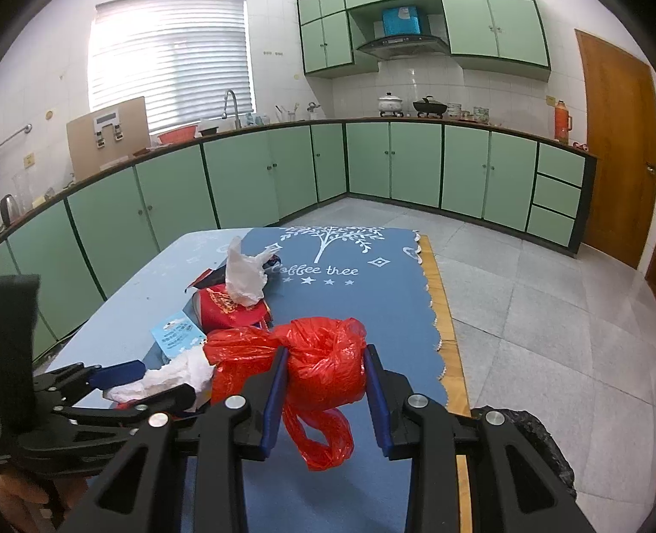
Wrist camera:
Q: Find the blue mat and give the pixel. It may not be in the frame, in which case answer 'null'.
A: (347,293)
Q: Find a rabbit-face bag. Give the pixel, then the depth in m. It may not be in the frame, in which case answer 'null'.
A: null
